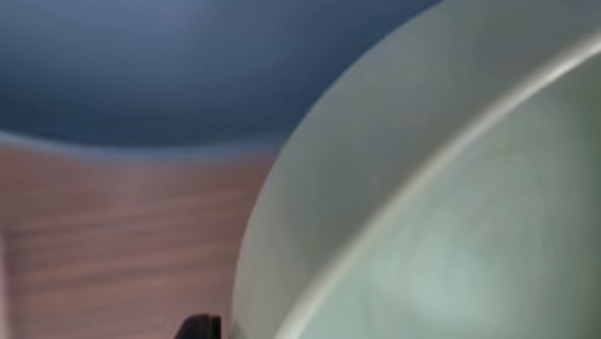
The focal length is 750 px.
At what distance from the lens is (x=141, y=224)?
0.223 metres

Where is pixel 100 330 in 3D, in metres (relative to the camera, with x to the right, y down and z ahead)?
(-0.060, 0.048, 0.225)

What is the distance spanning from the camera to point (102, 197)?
8.53 inches

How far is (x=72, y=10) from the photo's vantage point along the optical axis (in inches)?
7.21

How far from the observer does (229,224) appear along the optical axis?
9.14 inches

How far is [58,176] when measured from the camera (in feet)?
0.692

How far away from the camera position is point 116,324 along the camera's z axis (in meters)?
0.227

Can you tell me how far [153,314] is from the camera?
0.230m

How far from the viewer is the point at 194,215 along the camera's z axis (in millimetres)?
228

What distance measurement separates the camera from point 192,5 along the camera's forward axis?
0.196 metres

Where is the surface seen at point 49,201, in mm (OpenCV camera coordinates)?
(-72, 9, 212)
